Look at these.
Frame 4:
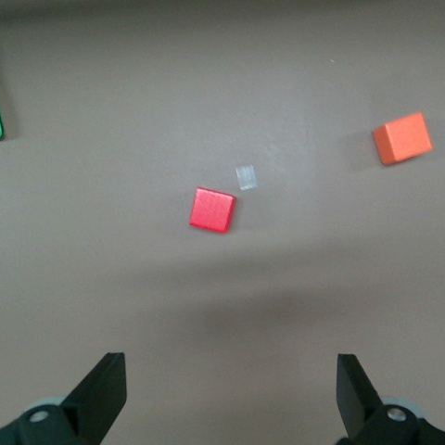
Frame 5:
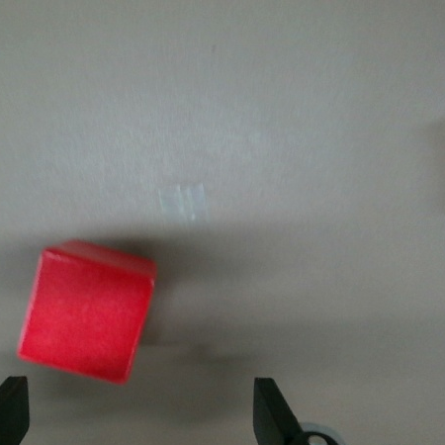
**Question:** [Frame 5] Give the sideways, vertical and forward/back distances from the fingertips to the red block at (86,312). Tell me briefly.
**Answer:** 0.9 in to the left, 1.3 in up and 0.0 in back to get there.

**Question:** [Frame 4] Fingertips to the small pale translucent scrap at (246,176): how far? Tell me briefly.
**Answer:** 14.1 in in a straight line.

